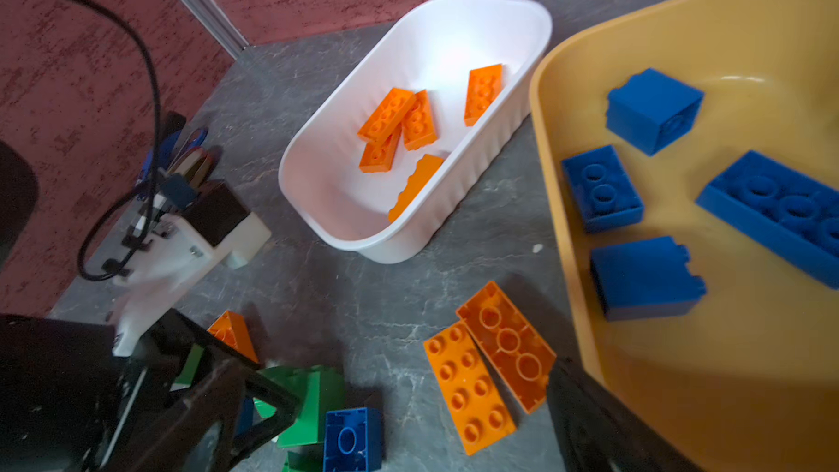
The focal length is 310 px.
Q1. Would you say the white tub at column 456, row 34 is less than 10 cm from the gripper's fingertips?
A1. no

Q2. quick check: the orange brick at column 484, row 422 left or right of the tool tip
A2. Confirmed: right.

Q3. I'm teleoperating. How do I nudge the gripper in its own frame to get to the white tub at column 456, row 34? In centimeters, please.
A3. In the tool frame, the offset from the fingertips to the white tub at column 456, row 34 is 7.3 cm to the right, 8.6 cm up and 30.3 cm forward.

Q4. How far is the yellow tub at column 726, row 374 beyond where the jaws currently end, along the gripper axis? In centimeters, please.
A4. Roughly 3.8 cm ahead of the tips.

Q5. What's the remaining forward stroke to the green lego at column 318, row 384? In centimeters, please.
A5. Something like 7.6 cm.

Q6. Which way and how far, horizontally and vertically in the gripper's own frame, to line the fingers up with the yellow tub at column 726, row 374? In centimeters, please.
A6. Aligning the claw with the yellow tub at column 726, row 374 in the tool frame takes 16.8 cm to the right and 5.4 cm down.

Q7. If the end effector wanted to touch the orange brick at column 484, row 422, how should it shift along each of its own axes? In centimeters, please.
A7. It's 5.6 cm to the right, 10.3 cm down and 4.6 cm forward in the gripper's frame.

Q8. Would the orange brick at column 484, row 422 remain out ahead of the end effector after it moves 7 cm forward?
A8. no

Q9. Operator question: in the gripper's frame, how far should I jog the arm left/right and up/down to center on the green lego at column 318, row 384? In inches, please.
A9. The alignment correction needed for the green lego at column 318, row 384 in the gripper's frame is 1.9 in to the left and 4.5 in down.

